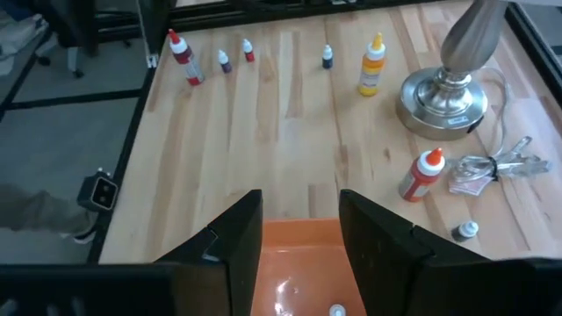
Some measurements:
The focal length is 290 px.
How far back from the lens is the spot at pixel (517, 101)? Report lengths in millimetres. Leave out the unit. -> 465
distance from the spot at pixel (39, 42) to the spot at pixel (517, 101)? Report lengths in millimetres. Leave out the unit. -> 3068
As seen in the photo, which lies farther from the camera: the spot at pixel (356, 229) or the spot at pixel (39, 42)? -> spot at pixel (39, 42)
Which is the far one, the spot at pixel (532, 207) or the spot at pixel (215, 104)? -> spot at pixel (215, 104)
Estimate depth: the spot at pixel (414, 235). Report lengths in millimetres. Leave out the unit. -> 71
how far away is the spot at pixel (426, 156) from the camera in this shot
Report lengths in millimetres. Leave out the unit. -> 337
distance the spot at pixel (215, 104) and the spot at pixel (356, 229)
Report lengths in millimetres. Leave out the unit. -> 497
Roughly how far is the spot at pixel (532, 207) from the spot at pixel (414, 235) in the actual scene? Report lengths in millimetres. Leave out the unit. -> 441
